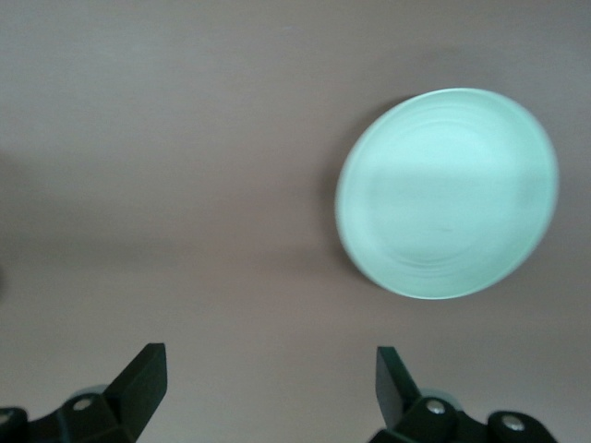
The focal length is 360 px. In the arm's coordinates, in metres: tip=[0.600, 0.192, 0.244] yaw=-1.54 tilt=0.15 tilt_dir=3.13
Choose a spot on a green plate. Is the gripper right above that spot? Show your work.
Green plate: pixel (447, 192)
Where the gripper would land: (287, 219)
Offset right in the picture ≈ 0.175 m
Offset up in the picture ≈ 0.030 m
Picture right, in the arm's axes = (cos(yaw), sin(yaw)) = (cos(-1.54), sin(-1.54)) = (0.031, -1.000)
Picture up, in the arm's axes = (-sin(yaw), cos(yaw)) = (1.000, 0.031)
Move = offset right * picture right + offset up * picture up = 0.175 * (0.031, -1.000) + 0.030 * (1.000, 0.031) = (0.035, -0.174) m
New position = tip + move = (0.600, 0.192) + (0.035, -0.174) = (0.635, 0.018) m
Distance to move = sqrt(0.035^2 + (-0.174)^2) = 0.177 m
Lined up (within 0.02 m)? 0.177 >= 0.02, so no
